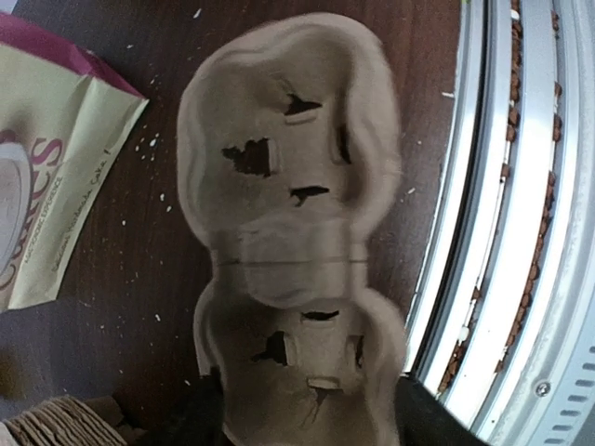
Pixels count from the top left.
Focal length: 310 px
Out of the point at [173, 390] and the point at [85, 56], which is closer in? Pretty sure it's the point at [85, 56].
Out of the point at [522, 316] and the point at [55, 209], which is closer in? Pretty sure it's the point at [522, 316].
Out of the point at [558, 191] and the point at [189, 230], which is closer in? Pretty sure it's the point at [558, 191].
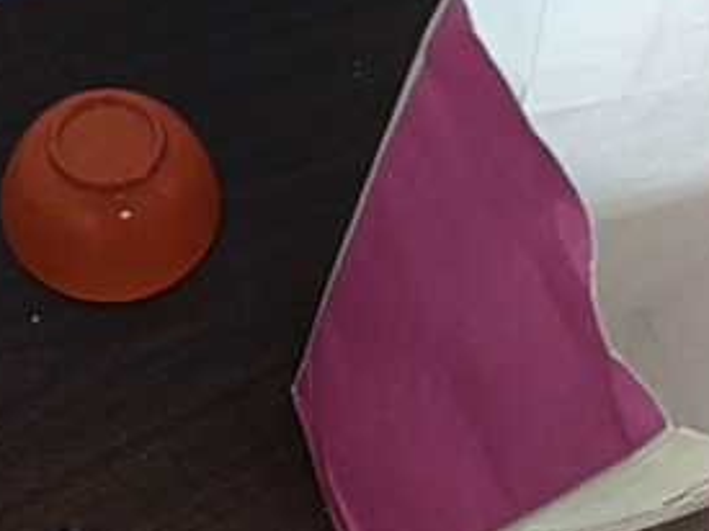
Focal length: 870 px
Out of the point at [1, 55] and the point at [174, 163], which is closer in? Pretty sure it's the point at [174, 163].
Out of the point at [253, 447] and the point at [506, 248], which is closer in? Pretty sure it's the point at [506, 248].
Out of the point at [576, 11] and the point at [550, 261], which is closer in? Pretty sure it's the point at [550, 261].
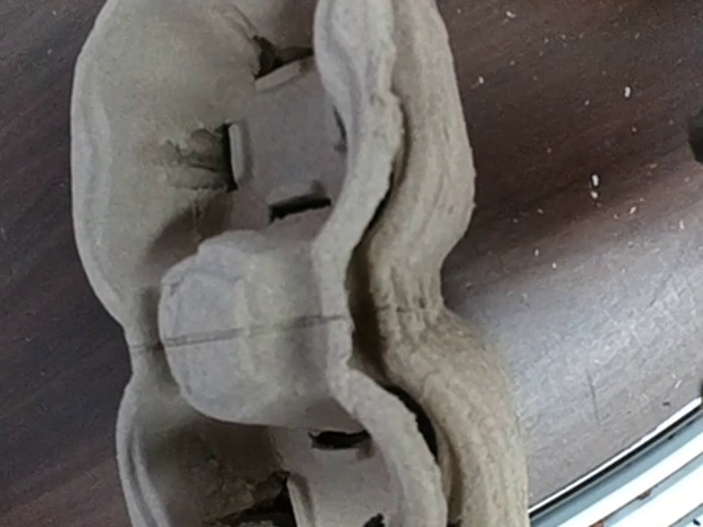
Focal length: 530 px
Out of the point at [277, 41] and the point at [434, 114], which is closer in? Pretty sure it's the point at [434, 114].
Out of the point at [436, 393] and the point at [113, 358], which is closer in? Pretty sure it's the point at [436, 393].
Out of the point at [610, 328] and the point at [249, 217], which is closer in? Pretty sure it's the point at [249, 217].
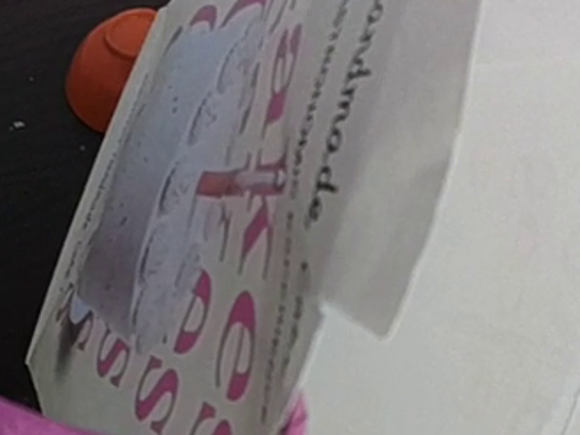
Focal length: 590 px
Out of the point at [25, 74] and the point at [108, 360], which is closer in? Pretty sure it's the point at [108, 360].
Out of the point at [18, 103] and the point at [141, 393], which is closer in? Pretty sure it's the point at [141, 393].
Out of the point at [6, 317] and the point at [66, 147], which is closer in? Pretty sure it's the point at [6, 317].
